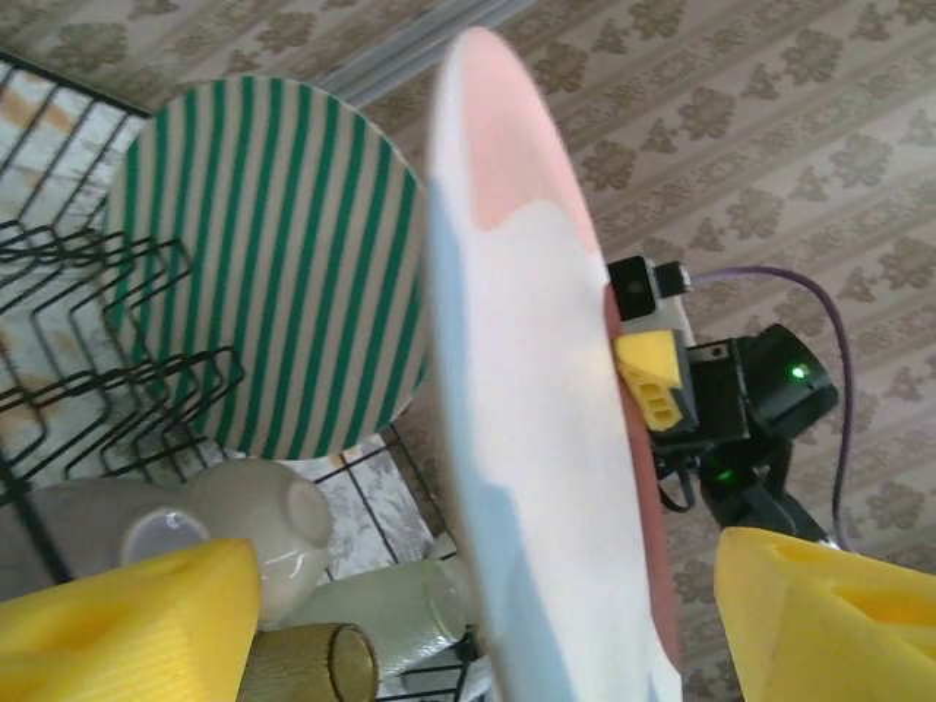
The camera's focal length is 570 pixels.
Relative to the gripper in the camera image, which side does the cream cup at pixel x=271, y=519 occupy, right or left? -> left
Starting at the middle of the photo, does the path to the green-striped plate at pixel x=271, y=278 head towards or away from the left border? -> towards
